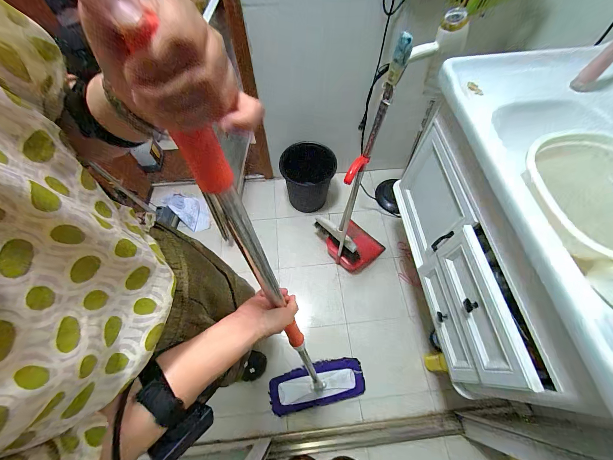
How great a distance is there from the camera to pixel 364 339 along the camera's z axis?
1178 millimetres

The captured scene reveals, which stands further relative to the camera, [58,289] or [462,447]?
[462,447]

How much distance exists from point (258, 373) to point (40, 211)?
1.105 m

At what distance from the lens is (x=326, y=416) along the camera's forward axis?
3.387ft

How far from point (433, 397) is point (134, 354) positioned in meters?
1.213

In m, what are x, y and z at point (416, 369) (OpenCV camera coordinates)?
(0.484, 0.617, 1.138)

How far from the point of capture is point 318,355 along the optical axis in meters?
1.144

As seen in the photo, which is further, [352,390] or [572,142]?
[352,390]

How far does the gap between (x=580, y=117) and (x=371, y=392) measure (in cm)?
115.1

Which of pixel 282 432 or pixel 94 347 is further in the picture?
pixel 282 432

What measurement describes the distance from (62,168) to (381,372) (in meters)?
1.246

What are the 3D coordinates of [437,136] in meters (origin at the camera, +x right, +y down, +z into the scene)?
(0.421, -0.301, 0.829)

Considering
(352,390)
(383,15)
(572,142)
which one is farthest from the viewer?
(352,390)

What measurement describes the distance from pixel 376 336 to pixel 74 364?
3.896 ft

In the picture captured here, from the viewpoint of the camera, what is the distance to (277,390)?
3.447 ft

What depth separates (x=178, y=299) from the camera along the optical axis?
362mm

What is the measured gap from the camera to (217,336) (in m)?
0.345

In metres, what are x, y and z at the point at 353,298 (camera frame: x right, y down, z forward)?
(0.237, 0.350, 1.312)

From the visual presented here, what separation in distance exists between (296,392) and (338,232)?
0.679 metres

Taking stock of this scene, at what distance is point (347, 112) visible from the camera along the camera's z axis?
145.9 centimetres

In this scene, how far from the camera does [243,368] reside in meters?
1.105

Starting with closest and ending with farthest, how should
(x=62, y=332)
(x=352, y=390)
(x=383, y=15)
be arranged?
1. (x=62, y=332)
2. (x=383, y=15)
3. (x=352, y=390)

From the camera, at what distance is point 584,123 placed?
0.685 meters
